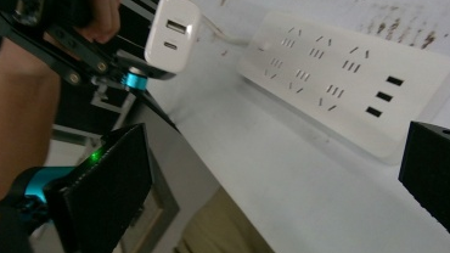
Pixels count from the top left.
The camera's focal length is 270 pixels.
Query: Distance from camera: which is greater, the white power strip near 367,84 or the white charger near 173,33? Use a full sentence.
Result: Of the two, the white power strip near 367,84 and the white charger near 173,33, the farther is the white power strip.
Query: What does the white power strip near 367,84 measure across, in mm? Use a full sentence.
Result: The width of the white power strip near 367,84 is 84 millimetres.
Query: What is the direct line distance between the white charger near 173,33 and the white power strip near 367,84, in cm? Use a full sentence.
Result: Going straight from the white charger near 173,33 to the white power strip near 367,84 covers 15.6 centimetres.
